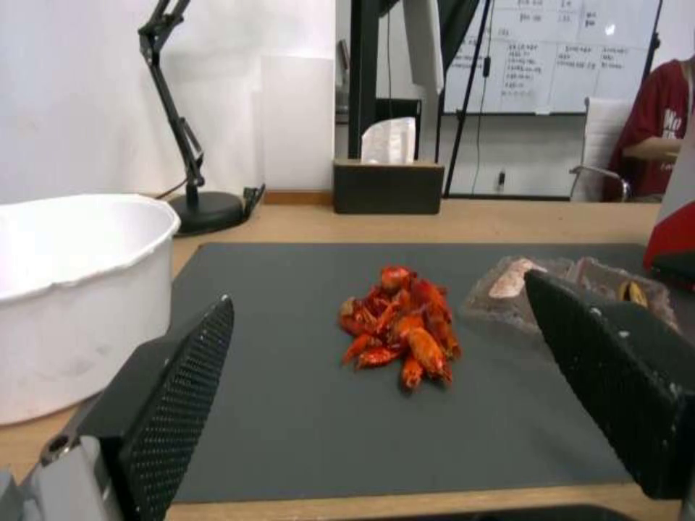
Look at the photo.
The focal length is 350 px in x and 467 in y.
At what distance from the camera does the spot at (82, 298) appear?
26.4 cm.
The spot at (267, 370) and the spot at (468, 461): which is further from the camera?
The spot at (267, 370).
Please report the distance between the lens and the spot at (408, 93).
267.5 cm.
